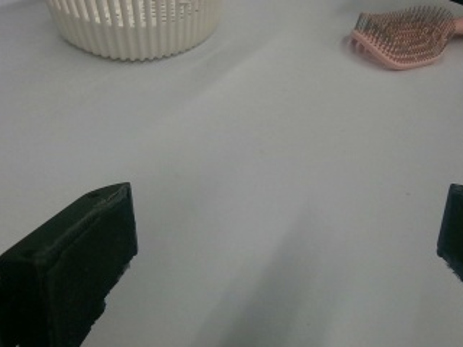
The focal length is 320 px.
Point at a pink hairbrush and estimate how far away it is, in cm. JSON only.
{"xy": [404, 36], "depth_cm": 34.8}
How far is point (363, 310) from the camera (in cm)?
16.2
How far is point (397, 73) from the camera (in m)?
0.319
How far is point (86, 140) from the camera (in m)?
0.201
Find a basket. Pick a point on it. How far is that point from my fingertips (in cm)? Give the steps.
Where the fingertips would meet: pixel (285, 194), depth ≈ 11.4 cm
Basket: pixel (122, 29), depth ≈ 23.0 cm
Forward = object depth − fingertip depth = 23.0 − 11.4 = 11.6 cm
Right of the fingertips ≈ -11.0 cm
Down from the fingertips ≈ -11.4 cm
Total distance = √(forward² + right² + down²) = √(11.6² + (-11.0)² + (-11.4)²) = 19.6 cm
